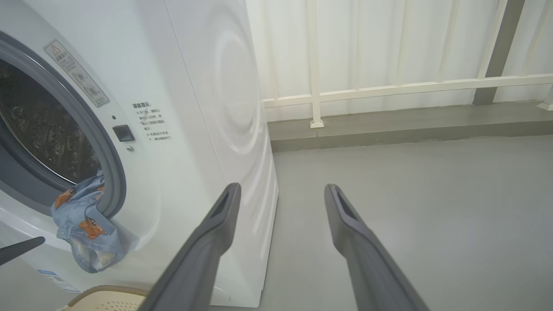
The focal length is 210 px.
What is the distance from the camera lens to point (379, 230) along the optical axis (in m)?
0.629

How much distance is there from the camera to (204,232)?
7.4 cm

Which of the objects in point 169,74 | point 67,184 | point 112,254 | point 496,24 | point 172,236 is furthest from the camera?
point 496,24

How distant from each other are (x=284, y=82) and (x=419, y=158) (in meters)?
0.730

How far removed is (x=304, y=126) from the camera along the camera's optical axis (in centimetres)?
122.2

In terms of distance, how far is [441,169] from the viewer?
2.648ft

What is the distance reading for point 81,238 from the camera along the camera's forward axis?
1.207 feet

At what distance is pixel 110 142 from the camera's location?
28.6 centimetres

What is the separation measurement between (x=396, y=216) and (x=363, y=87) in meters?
0.709

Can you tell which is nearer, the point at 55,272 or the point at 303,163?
the point at 55,272

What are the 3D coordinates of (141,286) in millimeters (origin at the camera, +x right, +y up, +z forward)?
(-318, -265, 485)

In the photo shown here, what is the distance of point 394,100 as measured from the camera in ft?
3.781

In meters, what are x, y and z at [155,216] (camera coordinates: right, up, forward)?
(-0.196, -0.070, 0.338)

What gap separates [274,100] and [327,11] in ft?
1.492

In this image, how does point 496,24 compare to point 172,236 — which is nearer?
point 172,236

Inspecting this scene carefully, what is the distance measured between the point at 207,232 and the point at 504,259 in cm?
72.0

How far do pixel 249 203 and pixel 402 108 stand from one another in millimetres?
1126

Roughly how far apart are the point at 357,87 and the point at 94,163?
1.118 meters

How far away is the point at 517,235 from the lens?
52.6 cm

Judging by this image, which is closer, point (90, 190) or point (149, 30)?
point (149, 30)

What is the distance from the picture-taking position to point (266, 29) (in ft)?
3.219

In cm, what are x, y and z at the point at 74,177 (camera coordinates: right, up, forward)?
(-55.6, -1.5, 56.3)

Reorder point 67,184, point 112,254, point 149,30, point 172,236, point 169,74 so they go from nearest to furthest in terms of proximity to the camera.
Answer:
point 149,30 → point 169,74 → point 172,236 → point 112,254 → point 67,184
